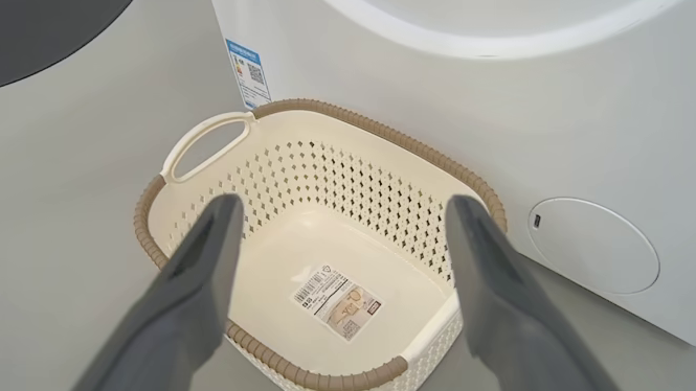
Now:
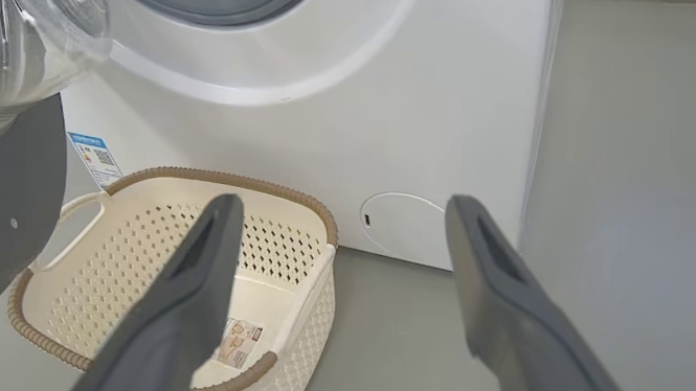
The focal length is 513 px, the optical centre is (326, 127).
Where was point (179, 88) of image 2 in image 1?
[355, 15]
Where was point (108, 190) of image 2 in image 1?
[255, 112]
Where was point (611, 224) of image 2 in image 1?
out of view
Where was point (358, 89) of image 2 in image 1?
[591, 65]
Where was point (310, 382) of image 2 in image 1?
[424, 382]
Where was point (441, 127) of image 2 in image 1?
out of view
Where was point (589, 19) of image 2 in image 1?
out of view
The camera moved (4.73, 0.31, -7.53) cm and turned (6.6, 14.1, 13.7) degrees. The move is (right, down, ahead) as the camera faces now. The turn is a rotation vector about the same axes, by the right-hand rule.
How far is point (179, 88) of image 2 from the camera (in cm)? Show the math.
In image 1: (355, 15)
Lens distortion: small
With the camera's turn undone = (355, 15) rotated by (-6.6, -14.1, -13.7) degrees = (209, 85)
Shift in x = 209 - 179 = 30 px
Pixels from centre = 209 - 326 = -117 px
Depth = (focal length * move right - pixels from centre * move ahead) / shift = (513 * 4.73 - (-117) * (-7.53)) / 30 = (2426.49 - 881.01) / 30 = 1545.48 / 30 = 51.5 cm
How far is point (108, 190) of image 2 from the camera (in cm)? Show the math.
In image 1: (255, 112)
Lens distortion: small
With the camera's turn undone = (255, 112) rotated by (-6.6, -14.1, -13.7) degrees = (125, 206)
Shift in x = 125 - 108 = 17 px
Pixels from centre = 125 - 326 = -201 px
Depth = (focal length * move right - pixels from centre * move ahead) / shift = (513 * 4.73 - (-201) * (-7.53)) / 17 = (2426.49 - 1513.53) / 17 = 912.96 / 17 = 53.7 cm
